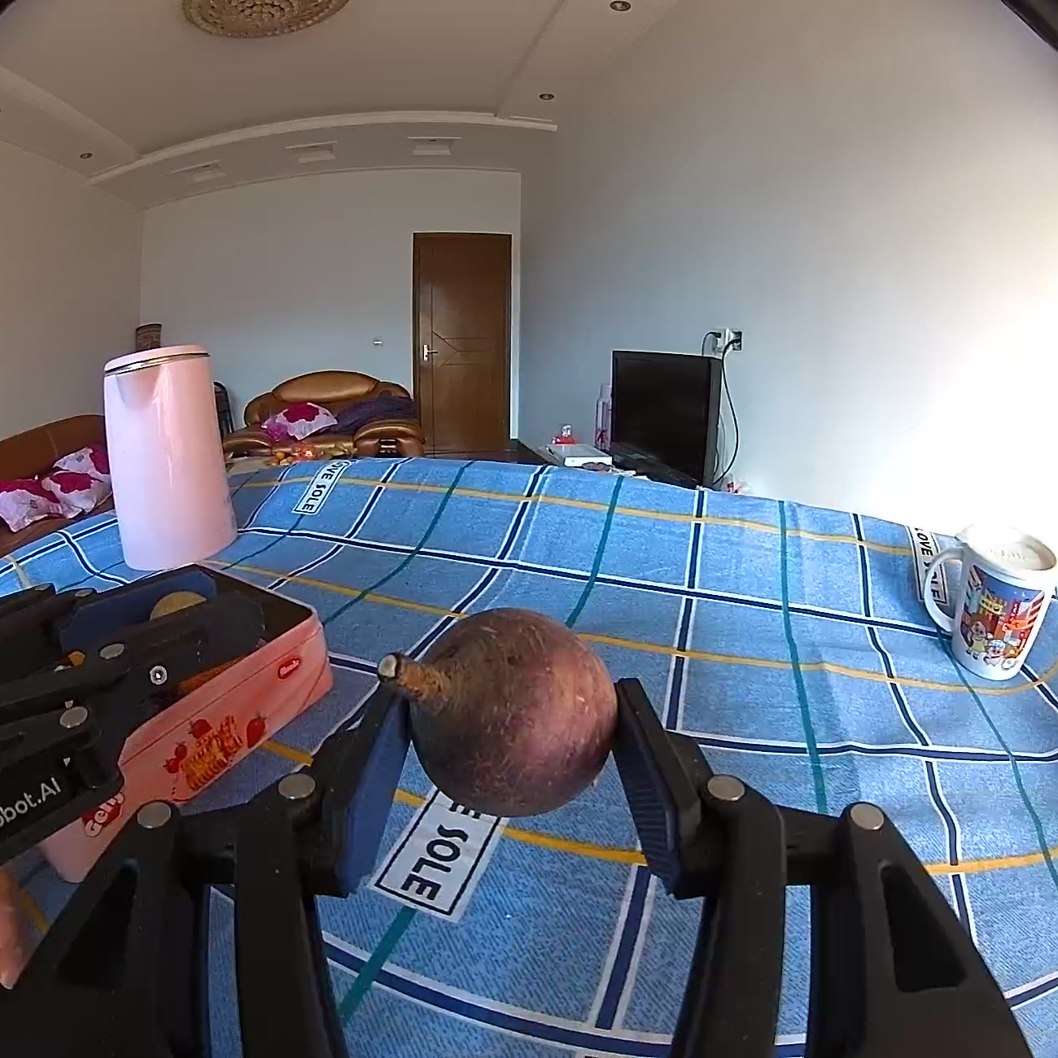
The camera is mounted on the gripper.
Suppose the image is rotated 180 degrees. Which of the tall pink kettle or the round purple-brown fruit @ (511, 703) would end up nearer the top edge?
the round purple-brown fruit
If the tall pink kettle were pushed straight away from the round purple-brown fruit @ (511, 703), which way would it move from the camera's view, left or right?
left
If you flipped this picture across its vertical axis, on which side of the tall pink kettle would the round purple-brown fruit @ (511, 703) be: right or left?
left
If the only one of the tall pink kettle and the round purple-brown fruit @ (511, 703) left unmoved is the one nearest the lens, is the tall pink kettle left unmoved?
no
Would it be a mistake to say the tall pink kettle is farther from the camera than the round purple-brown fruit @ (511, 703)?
no
